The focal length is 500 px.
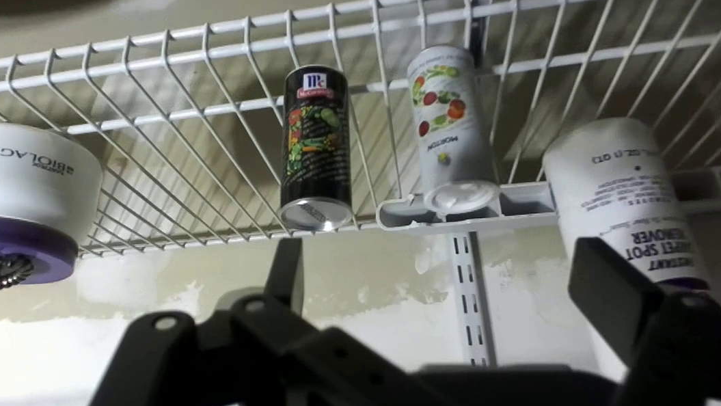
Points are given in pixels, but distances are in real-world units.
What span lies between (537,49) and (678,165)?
246mm

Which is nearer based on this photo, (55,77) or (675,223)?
(55,77)

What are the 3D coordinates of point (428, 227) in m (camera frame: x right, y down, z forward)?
(0.064, 0.024, 0.482)

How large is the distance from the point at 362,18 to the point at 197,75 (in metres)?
0.106

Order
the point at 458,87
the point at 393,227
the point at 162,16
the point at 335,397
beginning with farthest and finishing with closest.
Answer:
the point at 162,16 > the point at 393,227 > the point at 458,87 > the point at 335,397

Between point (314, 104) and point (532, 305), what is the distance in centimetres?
36.3

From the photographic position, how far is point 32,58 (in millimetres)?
299

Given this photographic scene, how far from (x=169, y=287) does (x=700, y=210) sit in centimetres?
55.9

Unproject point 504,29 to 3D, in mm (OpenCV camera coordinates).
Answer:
(82, -99, 288)

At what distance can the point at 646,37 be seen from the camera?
30.7cm

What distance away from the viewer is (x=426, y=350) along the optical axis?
524 millimetres

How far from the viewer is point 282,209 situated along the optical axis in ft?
0.881

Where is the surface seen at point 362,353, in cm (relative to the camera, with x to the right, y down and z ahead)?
(0.0, 2.7, 9.2)

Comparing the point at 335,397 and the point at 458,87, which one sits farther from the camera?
the point at 458,87

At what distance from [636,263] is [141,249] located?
48.8 centimetres

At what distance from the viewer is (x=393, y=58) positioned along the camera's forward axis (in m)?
0.299

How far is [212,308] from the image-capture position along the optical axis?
0.558 meters

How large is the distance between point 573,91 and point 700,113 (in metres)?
0.121

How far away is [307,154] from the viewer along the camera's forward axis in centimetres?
26.9

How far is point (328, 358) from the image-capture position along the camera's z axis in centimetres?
9.0

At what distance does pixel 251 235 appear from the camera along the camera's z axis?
556 millimetres

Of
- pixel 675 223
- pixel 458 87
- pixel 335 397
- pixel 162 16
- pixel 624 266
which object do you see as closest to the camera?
pixel 335 397

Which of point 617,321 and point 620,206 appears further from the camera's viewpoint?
point 620,206
